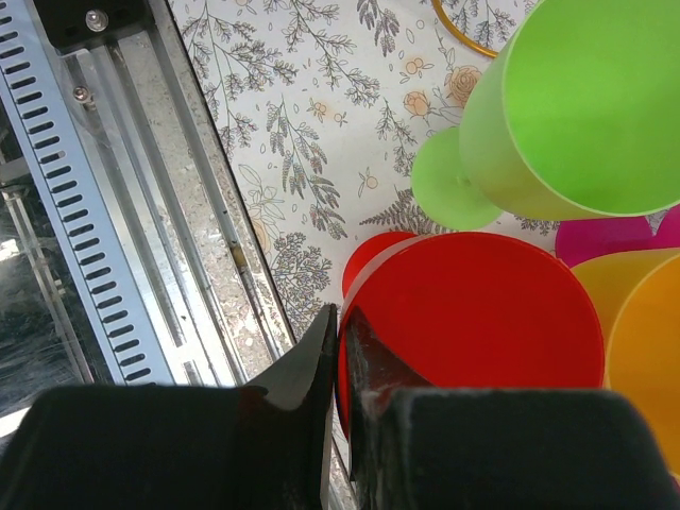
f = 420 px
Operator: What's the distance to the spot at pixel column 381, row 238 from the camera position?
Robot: Close to 0.292 meters.
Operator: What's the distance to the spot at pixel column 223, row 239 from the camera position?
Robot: Close to 0.296 meters.
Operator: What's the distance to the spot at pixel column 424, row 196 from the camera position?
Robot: Close to 0.298 meters.
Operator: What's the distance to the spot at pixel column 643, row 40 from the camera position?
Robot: Close to 0.157 meters.
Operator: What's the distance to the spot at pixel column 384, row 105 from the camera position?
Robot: Close to 0.298 meters.
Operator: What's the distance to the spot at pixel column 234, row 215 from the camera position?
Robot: Close to 0.295 meters.
